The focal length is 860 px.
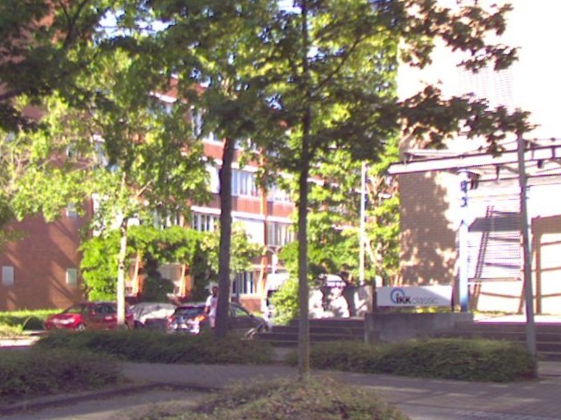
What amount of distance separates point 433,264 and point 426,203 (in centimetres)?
172

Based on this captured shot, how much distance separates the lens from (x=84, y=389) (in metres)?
11.9

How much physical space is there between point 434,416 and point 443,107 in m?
3.44

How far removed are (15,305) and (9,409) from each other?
113ft

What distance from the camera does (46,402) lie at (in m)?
10.9

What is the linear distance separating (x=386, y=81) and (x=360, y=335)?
10082 millimetres

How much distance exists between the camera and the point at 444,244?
2528cm

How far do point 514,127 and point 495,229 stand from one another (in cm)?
1522

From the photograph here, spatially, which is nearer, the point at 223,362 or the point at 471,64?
the point at 471,64

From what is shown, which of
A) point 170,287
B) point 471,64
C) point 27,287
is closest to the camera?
point 471,64

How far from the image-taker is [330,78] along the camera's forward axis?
9.38 m

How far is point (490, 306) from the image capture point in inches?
963

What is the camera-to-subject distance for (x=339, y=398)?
8.78 metres

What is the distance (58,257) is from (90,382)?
116 feet

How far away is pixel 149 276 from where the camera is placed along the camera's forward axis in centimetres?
5092

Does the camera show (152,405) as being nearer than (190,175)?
Yes

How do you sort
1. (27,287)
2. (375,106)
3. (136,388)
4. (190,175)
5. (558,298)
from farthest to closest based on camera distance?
(27,287), (558,298), (190,175), (136,388), (375,106)

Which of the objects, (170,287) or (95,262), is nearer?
(95,262)

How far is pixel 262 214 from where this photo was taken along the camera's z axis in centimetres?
6398

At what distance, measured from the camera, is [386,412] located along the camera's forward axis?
8.87 metres

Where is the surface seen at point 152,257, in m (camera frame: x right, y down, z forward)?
(-7.40, 2.66, 48.84)

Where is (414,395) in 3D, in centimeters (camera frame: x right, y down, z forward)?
(174, 241, 1167)

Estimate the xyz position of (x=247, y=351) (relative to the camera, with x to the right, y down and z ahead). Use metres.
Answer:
(-0.65, 2.60, 16.20)
